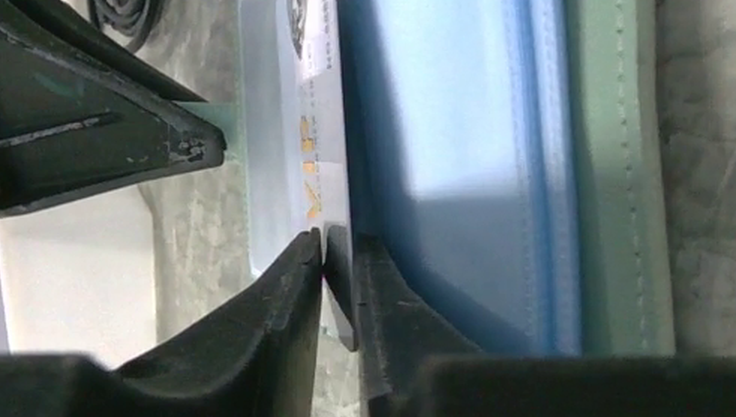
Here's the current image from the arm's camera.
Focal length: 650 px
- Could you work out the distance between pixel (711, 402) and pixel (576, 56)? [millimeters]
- Approximately 66 millimeters.
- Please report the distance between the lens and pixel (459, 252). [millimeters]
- Approximately 113 millimeters.
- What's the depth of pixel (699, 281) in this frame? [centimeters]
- Approximately 8.8 centimeters.
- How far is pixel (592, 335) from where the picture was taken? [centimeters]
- Approximately 9.6 centimeters.
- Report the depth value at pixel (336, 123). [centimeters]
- Approximately 14.1 centimeters.
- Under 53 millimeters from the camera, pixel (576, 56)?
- No.
